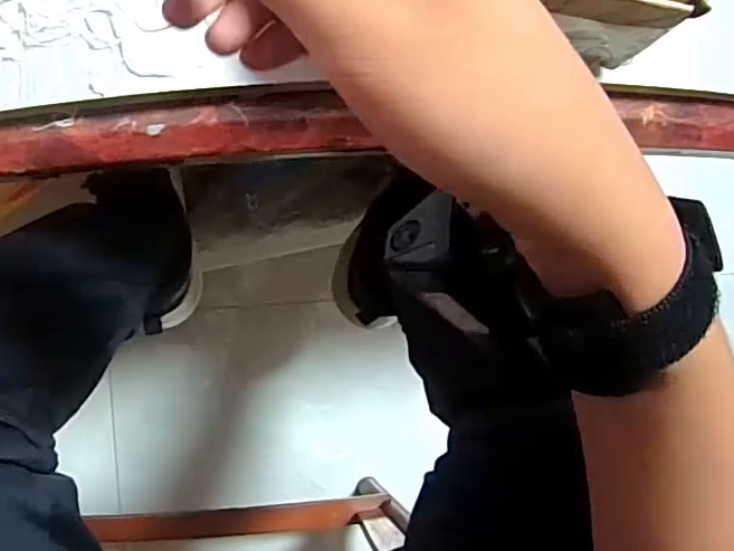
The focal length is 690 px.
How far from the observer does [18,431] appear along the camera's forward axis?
0.912ft

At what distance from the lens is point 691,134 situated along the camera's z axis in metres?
0.425

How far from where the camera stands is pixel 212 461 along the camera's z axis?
36.95 inches

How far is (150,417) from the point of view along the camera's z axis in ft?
2.989

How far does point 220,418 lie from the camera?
94.1 cm

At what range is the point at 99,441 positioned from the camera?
2.847ft

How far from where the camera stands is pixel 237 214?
27.19 inches
